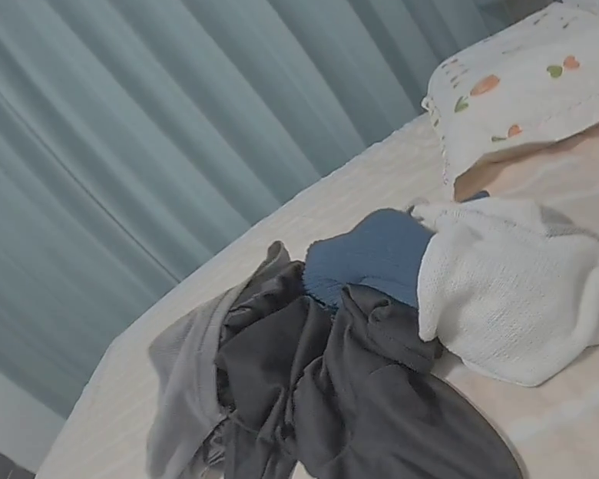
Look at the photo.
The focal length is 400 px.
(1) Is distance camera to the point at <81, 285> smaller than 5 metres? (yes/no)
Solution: yes
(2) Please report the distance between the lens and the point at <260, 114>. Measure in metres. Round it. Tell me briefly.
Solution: The camera is separated from the point at <260, 114> by 1.47 metres.
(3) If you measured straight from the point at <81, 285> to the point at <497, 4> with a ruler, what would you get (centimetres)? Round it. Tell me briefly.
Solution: Measured in 3D, the distance from the point at <81, 285> to the point at <497, 4> is 207 centimetres.
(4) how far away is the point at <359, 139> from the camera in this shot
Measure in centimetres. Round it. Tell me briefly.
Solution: Measured from the camera, the point at <359, 139> is 145 centimetres away.
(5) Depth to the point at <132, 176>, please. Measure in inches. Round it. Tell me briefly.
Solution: The camera is separated from the point at <132, 176> by 65 inches.
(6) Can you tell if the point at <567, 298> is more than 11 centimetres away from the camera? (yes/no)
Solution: yes
